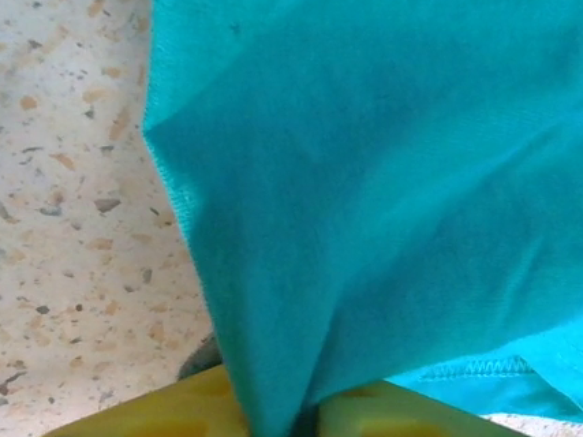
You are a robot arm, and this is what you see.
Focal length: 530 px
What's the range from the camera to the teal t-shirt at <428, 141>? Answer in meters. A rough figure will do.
Approx. 0.09 metres
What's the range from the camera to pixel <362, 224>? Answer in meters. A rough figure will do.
Approx. 0.09 metres
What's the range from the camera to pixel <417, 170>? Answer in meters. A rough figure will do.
Approx. 0.09 metres
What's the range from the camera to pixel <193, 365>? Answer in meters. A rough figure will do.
Approx. 0.10 metres
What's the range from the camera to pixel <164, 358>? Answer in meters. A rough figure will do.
Approx. 0.10 metres
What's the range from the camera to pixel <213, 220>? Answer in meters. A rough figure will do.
Approx. 0.08 metres
